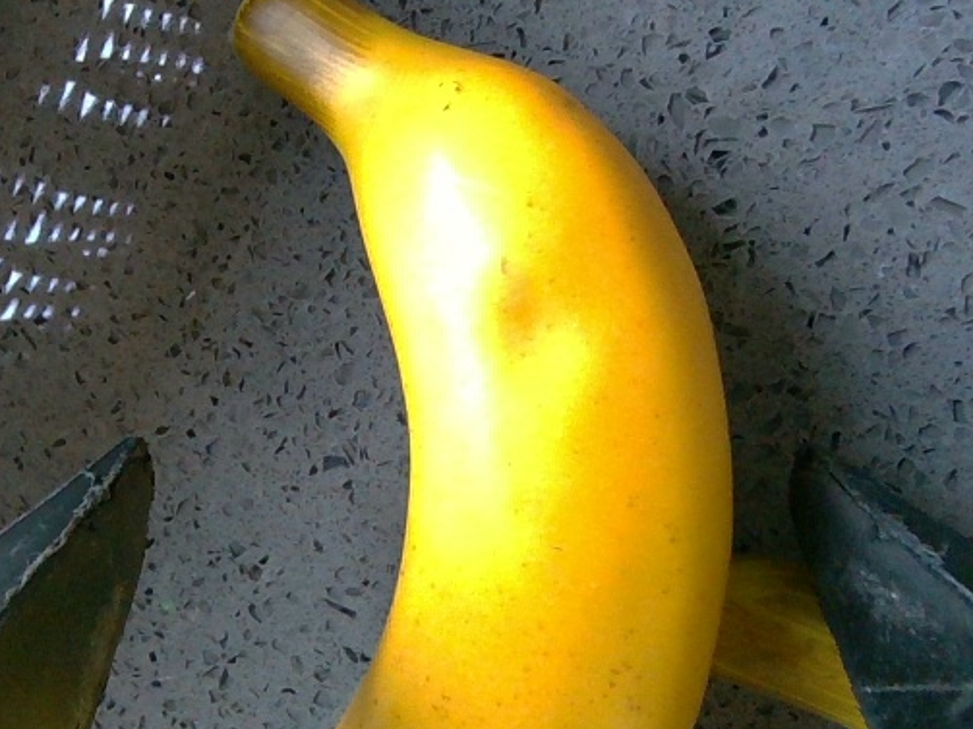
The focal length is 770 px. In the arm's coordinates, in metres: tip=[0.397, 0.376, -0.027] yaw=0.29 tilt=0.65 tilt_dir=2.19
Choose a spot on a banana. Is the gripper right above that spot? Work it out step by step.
Banana: pixel (556, 610)
Going straight down, the gripper lands at: (468, 463)
Error right in the image ≈ 0.012 m
Error up in the image ≈ -0.011 m
Image right, in the arm's axes = (cos(yaw), sin(yaw)) = (cos(0.29), sin(0.29)) = (0.958, 0.286)
Image up, in the arm's axes = (-sin(yaw), cos(yaw)) = (-0.286, 0.958)
Move = error right × image right + error up × image up = 0.012 × (0.958, 0.286) + (-0.011) × (-0.286, 0.958) = (0.015, -0.007) m
New position = tip + move = (0.397, 0.376) + (0.015, -0.007) = (0.412, 0.369) m
Length of the move = √(0.015² + (-0.007)²) = 0.017 m
Lined up (within 0.02 m)? 0.017 < 0.02, so yes
